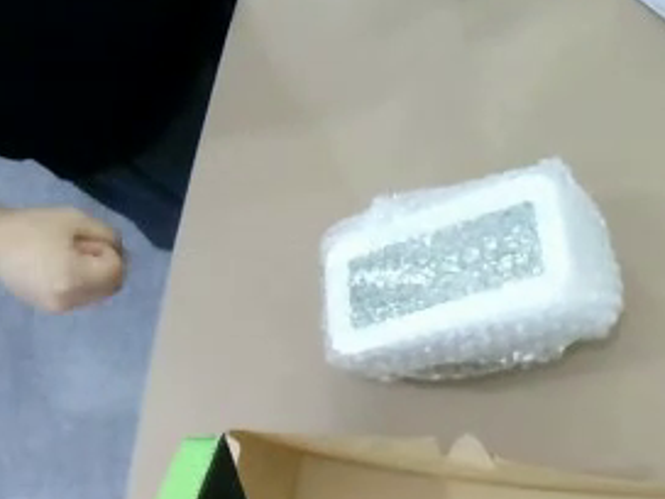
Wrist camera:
- camera proximity the spot at pixel (299, 311) vs the spot at pixel (81, 426): the spot at pixel (299, 311)
- camera proximity the spot at pixel (86, 402) vs the spot at pixel (519, 439): the spot at pixel (519, 439)
- camera proximity the spot at pixel (319, 118) vs the spot at pixel (128, 407): the spot at pixel (319, 118)
- the spot at pixel (490, 11) observed depth: 21.7 in
- the spot at pixel (128, 407) / the spot at pixel (81, 426) distance: 5.0 in
